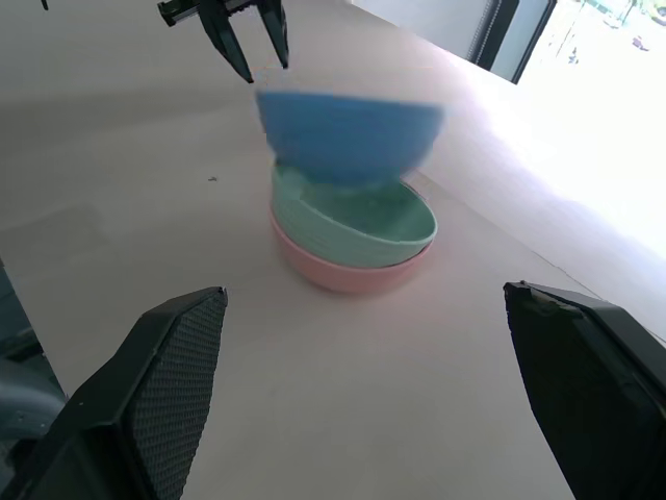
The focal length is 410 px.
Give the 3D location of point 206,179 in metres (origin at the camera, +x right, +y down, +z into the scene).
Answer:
(-0.114, -0.065, 0.386)

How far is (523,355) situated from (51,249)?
33.0 centimetres

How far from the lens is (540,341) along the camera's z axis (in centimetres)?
8.2

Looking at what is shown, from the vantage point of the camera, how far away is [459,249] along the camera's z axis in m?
0.385

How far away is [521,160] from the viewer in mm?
524

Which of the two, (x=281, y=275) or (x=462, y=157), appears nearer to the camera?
(x=281, y=275)

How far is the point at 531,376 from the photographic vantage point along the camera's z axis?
0.086 meters

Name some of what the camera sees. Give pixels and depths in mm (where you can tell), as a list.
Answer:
- pink bowl (337, 270): 300 mm
- green bowl (359, 221)

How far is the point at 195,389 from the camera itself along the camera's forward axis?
79 millimetres

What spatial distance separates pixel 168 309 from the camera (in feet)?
0.259

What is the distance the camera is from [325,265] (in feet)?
0.983

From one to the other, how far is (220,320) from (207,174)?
0.323 metres

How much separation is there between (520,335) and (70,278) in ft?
0.991

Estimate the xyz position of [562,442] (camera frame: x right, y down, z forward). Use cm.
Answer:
(4.3, 3.5, 7.4)

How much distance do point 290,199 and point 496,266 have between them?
213 millimetres

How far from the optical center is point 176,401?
70mm

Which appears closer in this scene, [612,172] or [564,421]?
[564,421]

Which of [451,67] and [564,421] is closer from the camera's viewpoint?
[564,421]
